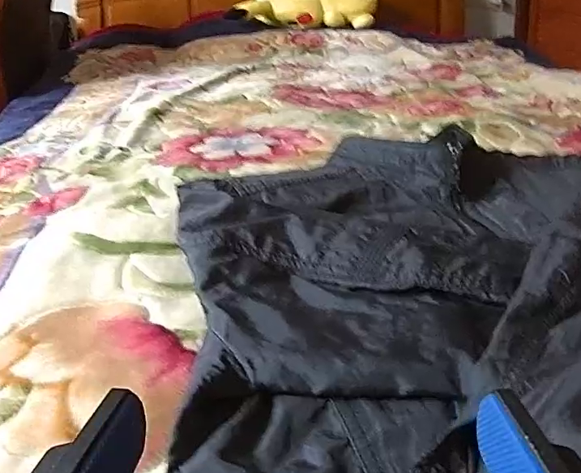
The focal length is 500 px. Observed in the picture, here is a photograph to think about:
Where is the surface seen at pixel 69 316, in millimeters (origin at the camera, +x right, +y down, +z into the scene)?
(-151, 53, 315)

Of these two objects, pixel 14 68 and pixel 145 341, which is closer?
pixel 145 341

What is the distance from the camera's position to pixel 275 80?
3.487 feet

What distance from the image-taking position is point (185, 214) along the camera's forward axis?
1.298ft

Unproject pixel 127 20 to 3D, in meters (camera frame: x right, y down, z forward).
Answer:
(-0.577, -0.767, 1.591)

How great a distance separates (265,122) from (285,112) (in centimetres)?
7.7

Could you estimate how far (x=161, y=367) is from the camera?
0.271 m

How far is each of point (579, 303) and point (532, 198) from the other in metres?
0.202

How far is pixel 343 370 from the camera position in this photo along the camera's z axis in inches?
9.64

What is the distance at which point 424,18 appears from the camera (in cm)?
174.8

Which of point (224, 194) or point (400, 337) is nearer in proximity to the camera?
point (400, 337)

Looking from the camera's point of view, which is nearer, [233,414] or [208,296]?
[233,414]

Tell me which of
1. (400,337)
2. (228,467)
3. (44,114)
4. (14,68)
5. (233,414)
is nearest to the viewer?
(228,467)

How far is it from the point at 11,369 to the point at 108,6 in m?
1.651

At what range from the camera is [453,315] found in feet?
0.921

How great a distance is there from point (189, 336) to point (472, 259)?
0.640 feet

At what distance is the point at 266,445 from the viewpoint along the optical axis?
8.51 inches

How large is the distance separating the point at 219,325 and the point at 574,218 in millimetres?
300

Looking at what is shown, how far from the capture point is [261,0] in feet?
4.871

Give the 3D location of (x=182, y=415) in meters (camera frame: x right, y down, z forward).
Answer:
(-0.051, 0.084, 0.222)

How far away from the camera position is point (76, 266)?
37.5 cm

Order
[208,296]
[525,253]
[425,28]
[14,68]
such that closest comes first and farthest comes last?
[208,296]
[525,253]
[14,68]
[425,28]

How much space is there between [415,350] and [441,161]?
261 mm
